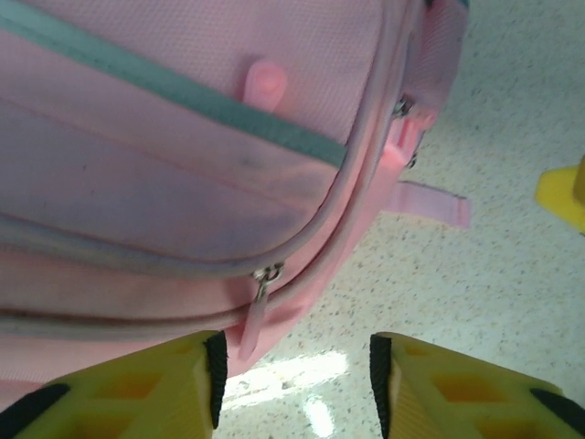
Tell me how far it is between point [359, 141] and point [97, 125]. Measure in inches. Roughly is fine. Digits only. 3
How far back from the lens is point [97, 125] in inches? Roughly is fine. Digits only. 4
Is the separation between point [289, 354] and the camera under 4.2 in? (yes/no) No
